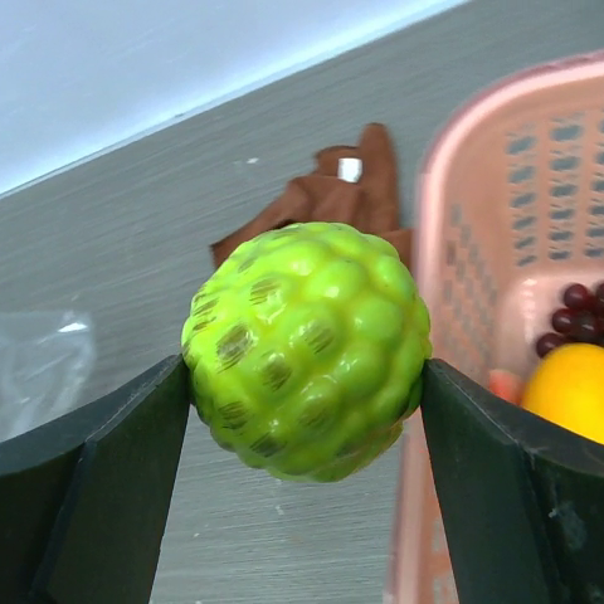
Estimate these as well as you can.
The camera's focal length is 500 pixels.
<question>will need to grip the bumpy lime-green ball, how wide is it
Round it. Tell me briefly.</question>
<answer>It measures about 0.07 m.</answer>
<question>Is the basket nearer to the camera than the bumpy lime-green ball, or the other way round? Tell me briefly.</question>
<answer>Closer: the bumpy lime-green ball</answer>
